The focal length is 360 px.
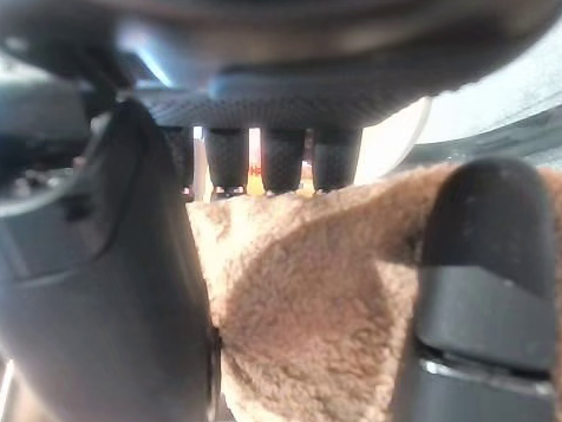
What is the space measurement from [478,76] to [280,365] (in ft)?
0.242

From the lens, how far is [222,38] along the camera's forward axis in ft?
0.158

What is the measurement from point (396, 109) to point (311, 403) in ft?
0.236

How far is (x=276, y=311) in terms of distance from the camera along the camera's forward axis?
85mm

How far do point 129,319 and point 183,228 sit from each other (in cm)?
1.7

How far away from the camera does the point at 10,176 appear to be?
1.75 inches

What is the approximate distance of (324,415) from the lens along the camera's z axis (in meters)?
0.088

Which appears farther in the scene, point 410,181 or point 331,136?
point 331,136

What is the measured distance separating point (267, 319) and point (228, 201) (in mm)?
50

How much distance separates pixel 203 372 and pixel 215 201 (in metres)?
0.074

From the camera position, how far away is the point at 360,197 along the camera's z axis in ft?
0.278

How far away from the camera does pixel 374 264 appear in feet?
0.270

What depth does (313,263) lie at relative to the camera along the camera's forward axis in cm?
8.6

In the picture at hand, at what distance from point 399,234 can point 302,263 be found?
0.074 ft

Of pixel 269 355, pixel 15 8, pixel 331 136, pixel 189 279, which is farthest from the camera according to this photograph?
pixel 331 136

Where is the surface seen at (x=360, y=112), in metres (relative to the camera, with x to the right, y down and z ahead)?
(0.018, -0.022, 0.083)

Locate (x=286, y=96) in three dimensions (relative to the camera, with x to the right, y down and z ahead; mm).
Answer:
(1, -22, 69)

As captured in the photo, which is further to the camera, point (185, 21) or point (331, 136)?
point (331, 136)

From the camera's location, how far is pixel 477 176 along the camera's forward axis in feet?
0.218

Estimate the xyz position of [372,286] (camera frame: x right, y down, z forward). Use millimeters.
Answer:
(21, 17, 83)

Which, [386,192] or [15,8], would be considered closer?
[15,8]

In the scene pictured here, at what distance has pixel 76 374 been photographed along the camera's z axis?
5.7cm

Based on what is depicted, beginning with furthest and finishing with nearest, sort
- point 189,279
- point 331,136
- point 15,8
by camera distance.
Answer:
1. point 331,136
2. point 189,279
3. point 15,8
